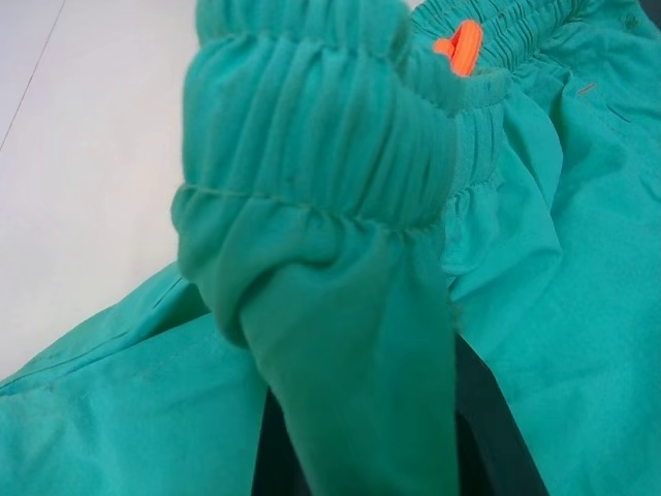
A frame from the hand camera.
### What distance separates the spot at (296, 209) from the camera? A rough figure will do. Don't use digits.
Six centimetres

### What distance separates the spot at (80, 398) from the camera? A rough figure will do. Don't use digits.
Twelve centimetres

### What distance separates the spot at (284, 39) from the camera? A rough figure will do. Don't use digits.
Six centimetres

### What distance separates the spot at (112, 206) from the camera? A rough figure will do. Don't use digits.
Twenty-three centimetres

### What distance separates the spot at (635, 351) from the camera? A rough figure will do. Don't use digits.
Nine centimetres

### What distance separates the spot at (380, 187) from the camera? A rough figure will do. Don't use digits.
Six centimetres

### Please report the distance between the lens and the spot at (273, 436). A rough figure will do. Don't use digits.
Six centimetres

